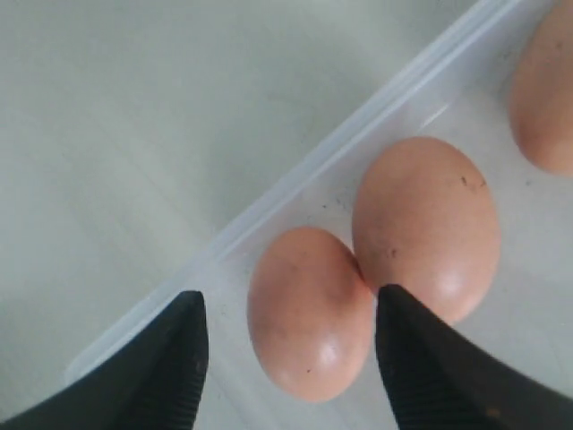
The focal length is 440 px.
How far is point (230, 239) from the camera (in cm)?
19.3
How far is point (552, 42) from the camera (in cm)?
11.9
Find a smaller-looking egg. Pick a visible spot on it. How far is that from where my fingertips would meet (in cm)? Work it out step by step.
Where the fingertips would meet: at (290, 321), depth ≈ 12.0 cm
Smaller-looking egg: at (309, 313), depth ≈ 13.1 cm
Forward = object depth − fingertip depth = 13.1 − 12.0 = 1.1 cm
Right of the fingertips ≈ 0.6 cm
Down from the fingertips ≈ 0.1 cm
Straight-line distance = √(forward² + right² + down²) = √(1.1² + 0.6² + 0.1²) = 1.3 cm
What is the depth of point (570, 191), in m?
0.152
